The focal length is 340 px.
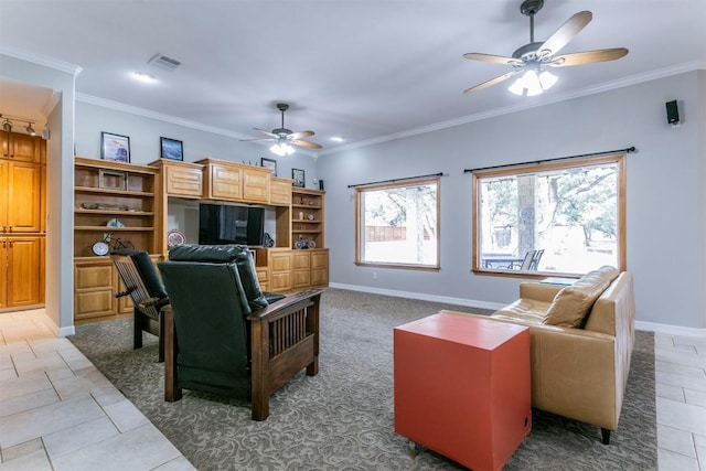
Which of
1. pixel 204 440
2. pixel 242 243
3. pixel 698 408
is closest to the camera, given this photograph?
pixel 204 440

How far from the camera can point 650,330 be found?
388 cm

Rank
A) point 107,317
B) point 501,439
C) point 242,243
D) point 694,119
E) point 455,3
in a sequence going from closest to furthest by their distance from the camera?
point 501,439 → point 455,3 → point 694,119 → point 107,317 → point 242,243

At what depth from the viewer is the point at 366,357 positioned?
3.06 meters

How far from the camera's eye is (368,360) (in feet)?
9.86

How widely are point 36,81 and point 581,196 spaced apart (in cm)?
651

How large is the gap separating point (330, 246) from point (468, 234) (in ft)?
10.1

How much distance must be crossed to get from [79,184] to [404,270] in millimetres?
5044

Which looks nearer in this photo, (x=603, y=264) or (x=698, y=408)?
(x=698, y=408)

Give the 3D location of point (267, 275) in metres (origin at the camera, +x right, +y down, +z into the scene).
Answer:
(-1.53, 0.71, 6.04)

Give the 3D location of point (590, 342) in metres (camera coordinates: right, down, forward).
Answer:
(1.18, 0.53, 1.68)

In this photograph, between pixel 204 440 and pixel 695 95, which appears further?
pixel 695 95

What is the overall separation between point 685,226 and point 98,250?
23.5 ft

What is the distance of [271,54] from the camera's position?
3480 mm

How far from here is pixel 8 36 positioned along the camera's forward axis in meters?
3.14

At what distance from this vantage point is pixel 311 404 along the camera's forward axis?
7.27 ft

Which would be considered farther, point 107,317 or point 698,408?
point 107,317

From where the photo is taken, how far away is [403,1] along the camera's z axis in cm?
269

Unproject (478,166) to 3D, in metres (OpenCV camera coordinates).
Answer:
(1.94, -1.08, 5.23)

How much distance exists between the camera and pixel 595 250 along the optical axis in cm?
435

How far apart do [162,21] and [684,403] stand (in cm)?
492

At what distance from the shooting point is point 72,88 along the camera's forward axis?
3752 millimetres

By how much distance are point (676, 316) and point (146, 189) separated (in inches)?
279
